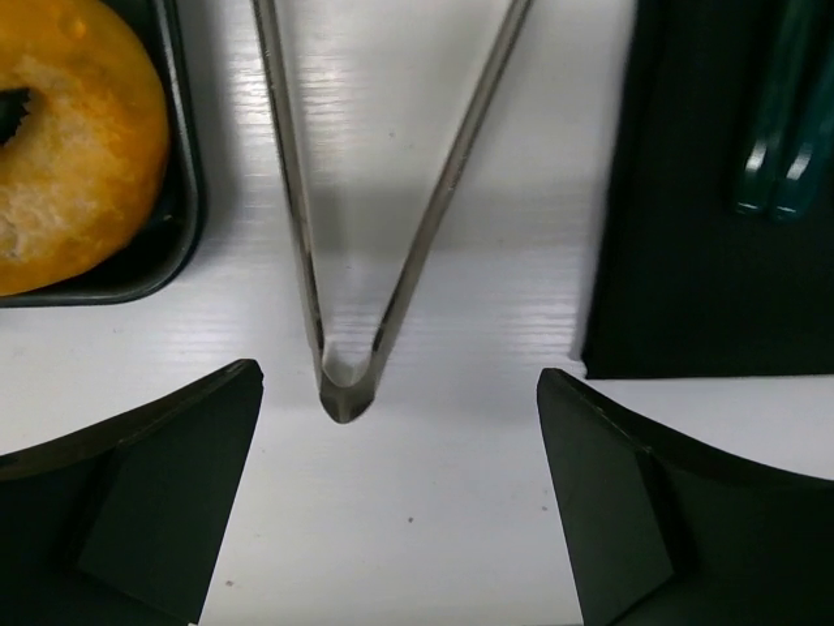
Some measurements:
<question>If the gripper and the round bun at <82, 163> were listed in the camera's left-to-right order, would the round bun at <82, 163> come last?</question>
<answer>no</answer>
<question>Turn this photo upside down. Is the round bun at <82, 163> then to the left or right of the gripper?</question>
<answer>right</answer>
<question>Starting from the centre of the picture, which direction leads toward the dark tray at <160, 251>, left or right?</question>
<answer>left</answer>
